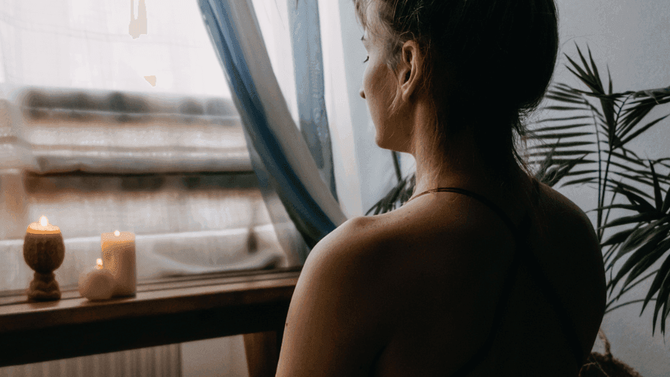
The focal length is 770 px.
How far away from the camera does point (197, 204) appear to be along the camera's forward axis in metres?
2.05

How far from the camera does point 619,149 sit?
2242mm

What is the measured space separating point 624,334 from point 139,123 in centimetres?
143

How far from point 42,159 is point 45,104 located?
0.13 meters

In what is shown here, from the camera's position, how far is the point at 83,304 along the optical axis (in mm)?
1505

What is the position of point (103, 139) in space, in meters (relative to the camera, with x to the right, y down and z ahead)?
(-0.58, -0.12, 1.87)

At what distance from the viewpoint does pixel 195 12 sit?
80.8 inches

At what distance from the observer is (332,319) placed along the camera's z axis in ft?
1.97

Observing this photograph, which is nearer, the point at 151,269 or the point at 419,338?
the point at 419,338

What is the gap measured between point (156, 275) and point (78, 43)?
0.60 meters

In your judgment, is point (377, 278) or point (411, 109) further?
point (411, 109)

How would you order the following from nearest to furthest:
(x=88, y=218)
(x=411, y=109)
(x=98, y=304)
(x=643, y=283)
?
(x=411, y=109)
(x=98, y=304)
(x=88, y=218)
(x=643, y=283)

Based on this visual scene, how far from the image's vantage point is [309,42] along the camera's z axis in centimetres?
216

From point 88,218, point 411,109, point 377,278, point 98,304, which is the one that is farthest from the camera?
point 88,218

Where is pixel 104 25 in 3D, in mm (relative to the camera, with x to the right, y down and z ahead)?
(-566, -400, 1863)

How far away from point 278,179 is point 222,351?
704 mm

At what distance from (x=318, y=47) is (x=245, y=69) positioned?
0.33 meters

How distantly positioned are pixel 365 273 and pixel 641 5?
1832 millimetres

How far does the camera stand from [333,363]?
1.97 feet

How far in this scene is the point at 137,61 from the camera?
1939mm

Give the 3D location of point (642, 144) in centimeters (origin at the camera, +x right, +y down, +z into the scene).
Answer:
(80, -11, 217)

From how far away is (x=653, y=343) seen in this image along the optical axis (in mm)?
2151
